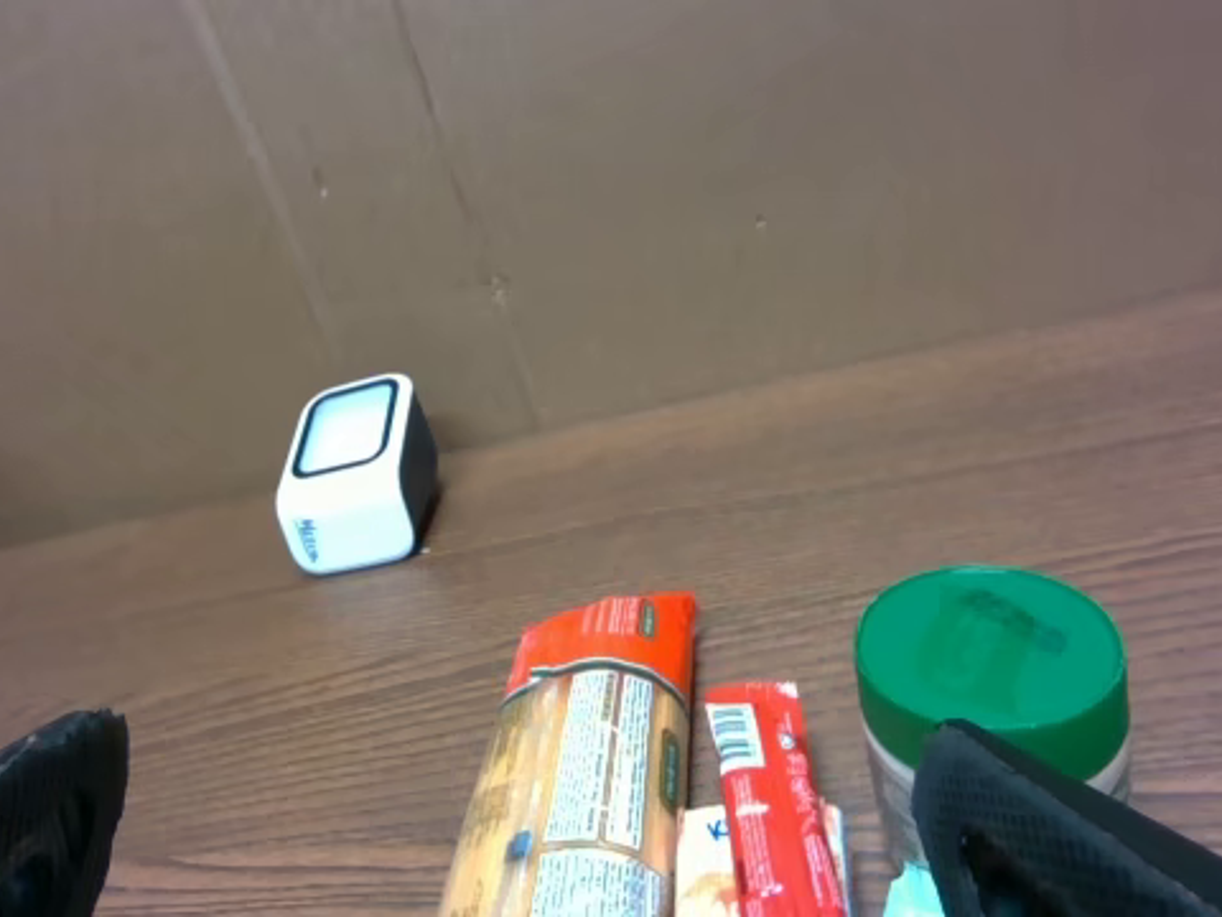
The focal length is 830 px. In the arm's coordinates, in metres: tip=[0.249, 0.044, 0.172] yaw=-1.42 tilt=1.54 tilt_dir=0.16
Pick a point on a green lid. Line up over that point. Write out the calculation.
Green lid: pixel (986, 648)
Where the gripper would land: below the image
Gap right in the image: about 0.096 m
Gap up in the image: about 0.107 m
Image right, in the arm's axes = (cos(yaw), sin(yaw)) = (cos(-1.42), sin(-1.42)) = (0.150, -0.989)
Image up, in the arm's axes = (-sin(yaw), cos(yaw)) = (0.989, 0.150)
Move = gap right * image right + gap up * image up = 0.096 * (0.150, -0.989) + 0.107 * (0.989, 0.150) = (0.120, -0.079) m
Goal = tip + move = (0.249, 0.044) + (0.120, -0.079) = (0.369, -0.035) m
Distance to move = sqrt(0.120^2 + (-0.079)^2) = 0.144 m
Lined up already (within 0.02 m)? 0.144 >= 0.02, so no
